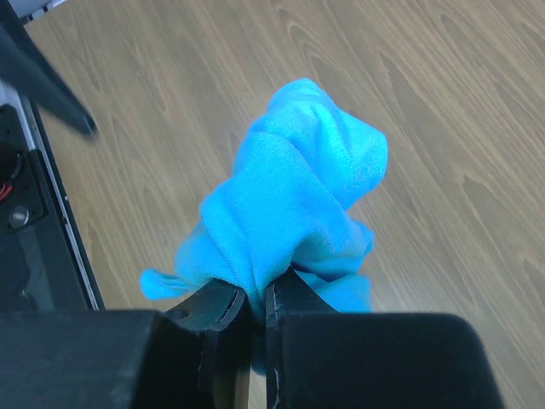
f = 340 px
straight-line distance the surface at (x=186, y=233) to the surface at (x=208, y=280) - 33.5 centimetres.
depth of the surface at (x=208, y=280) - 10.7 centimetres.
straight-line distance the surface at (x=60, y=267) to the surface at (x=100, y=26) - 37.0 centimetres.
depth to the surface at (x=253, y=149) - 11.6 centimetres.
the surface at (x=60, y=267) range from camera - 44.6 centimetres.
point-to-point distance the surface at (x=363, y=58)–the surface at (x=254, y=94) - 15.0 centimetres.
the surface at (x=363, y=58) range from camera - 43.8 centimetres.
